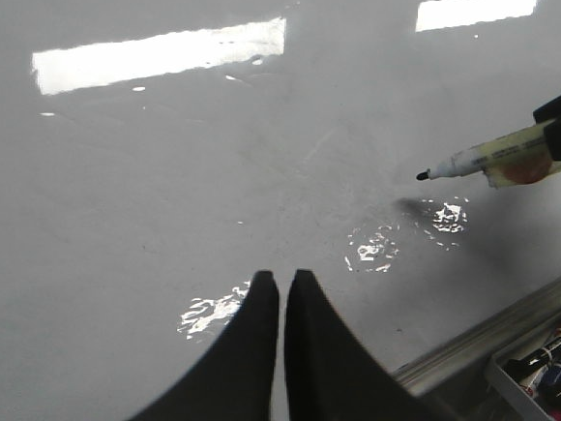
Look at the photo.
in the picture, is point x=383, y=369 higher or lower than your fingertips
Lower

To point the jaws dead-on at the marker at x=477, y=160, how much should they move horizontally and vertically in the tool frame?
Right 12.1 centimetres, then down 2.6 centimetres

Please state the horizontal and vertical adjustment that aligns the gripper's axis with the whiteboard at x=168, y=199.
Left 5.8 centimetres, then down 2.9 centimetres

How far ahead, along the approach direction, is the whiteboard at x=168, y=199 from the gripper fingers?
12.9 centimetres

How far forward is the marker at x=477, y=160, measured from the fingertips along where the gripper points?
17.8 centimetres

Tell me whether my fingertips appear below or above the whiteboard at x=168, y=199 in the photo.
Below

